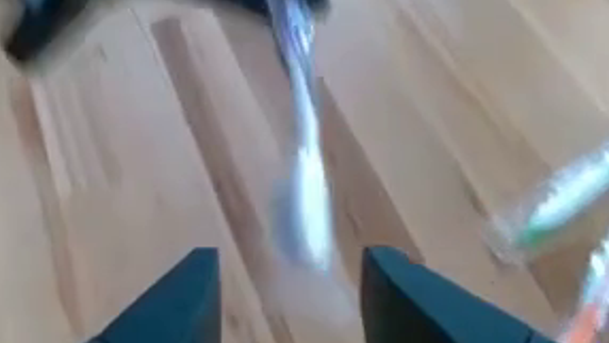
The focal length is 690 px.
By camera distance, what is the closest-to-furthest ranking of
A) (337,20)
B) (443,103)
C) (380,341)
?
1. (380,341)
2. (443,103)
3. (337,20)

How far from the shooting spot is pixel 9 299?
1.185ft

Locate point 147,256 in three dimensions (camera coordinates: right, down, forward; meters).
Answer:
(-0.086, 0.046, 0.372)

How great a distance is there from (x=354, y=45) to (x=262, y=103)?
72 millimetres

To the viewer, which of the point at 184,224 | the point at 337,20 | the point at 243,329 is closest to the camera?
the point at 243,329

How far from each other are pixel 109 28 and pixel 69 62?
37mm

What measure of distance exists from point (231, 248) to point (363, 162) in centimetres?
9.0

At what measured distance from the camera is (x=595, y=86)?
1.373 ft

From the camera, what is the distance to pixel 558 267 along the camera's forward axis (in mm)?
362

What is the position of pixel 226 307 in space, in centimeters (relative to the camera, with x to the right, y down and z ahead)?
(-4.1, 7.0, 35.6)

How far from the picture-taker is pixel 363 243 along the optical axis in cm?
37.2

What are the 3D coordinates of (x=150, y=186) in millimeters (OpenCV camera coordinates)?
(-91, 9, 396)

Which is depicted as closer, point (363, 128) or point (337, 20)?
point (363, 128)

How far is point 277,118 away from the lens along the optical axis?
0.42m

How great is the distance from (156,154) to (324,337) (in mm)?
148

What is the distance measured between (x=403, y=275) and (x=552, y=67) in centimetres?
36.7

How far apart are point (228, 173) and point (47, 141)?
118mm

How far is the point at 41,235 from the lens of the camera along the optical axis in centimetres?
38.1

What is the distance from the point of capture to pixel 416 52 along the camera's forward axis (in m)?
0.44

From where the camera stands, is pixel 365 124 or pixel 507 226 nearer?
pixel 507 226

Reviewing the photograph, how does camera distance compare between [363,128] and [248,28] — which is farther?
[248,28]

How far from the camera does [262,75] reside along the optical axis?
43.5 centimetres

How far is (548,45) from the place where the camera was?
1.431 feet
